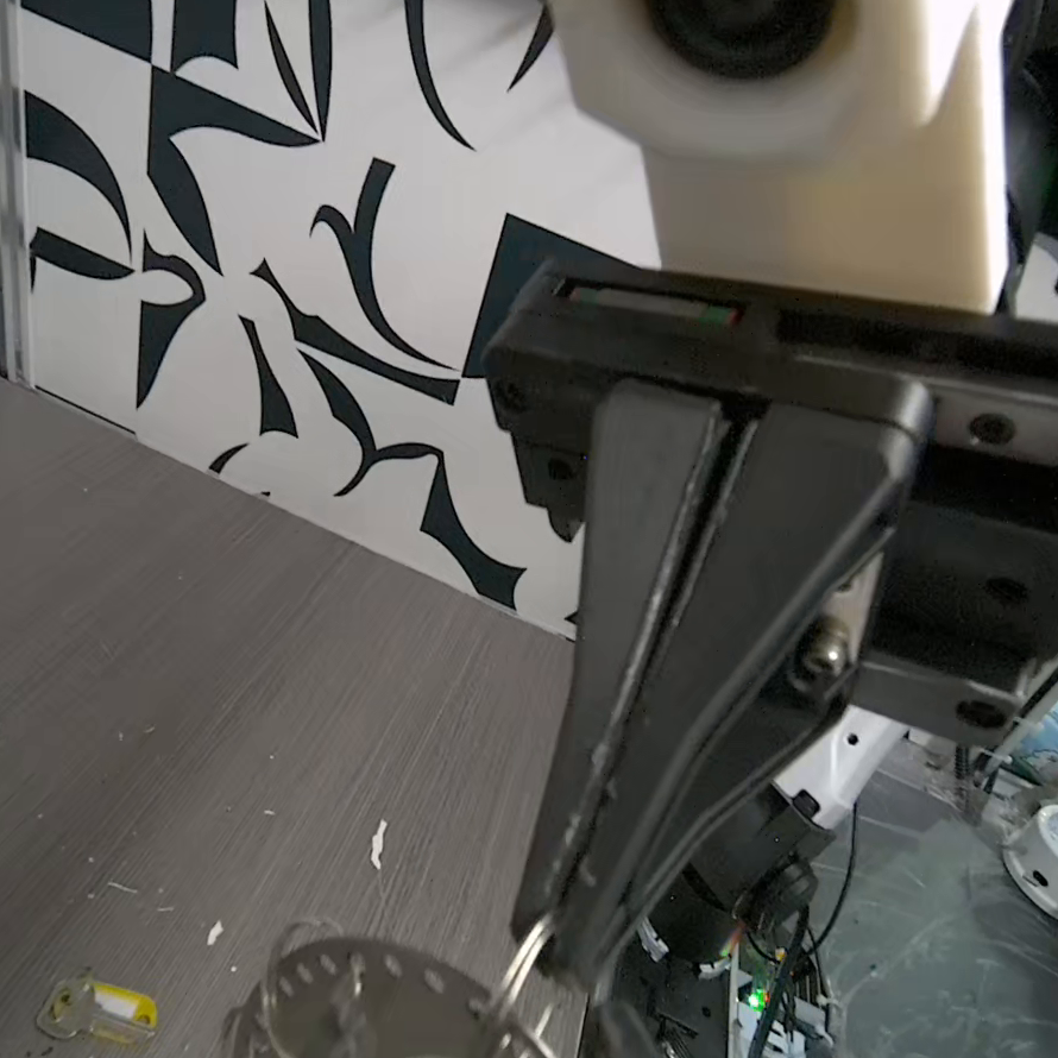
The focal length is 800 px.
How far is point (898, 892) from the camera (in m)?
0.603
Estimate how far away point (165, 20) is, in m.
0.655
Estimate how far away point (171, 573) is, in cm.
64.9
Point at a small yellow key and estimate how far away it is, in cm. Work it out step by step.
Pixel: (99, 1013)
Opposite edges: (41, 1005), (158, 1014)
Apparent span = √((158 − 41)² + (1014 − 1005)²) = 117 px
Actual span ≈ 5.5 cm
Distance = focal length × actual span / apparent span = 800 × 5.5 / 117 = 37.6 cm
